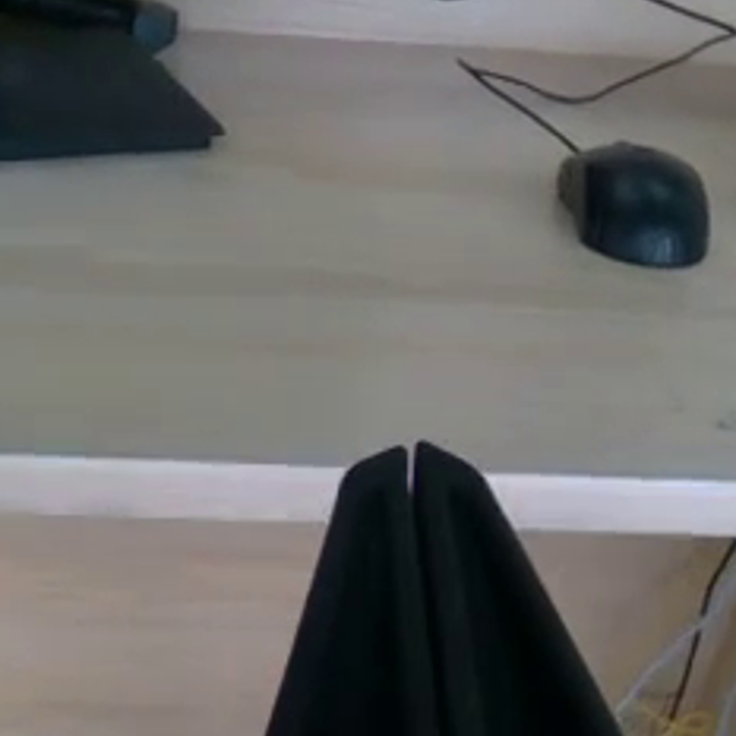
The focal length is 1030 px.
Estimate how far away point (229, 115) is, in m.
0.514
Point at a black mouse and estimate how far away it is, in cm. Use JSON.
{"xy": [630, 187], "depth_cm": 40.8}
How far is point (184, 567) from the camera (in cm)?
88.7
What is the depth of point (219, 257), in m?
0.373
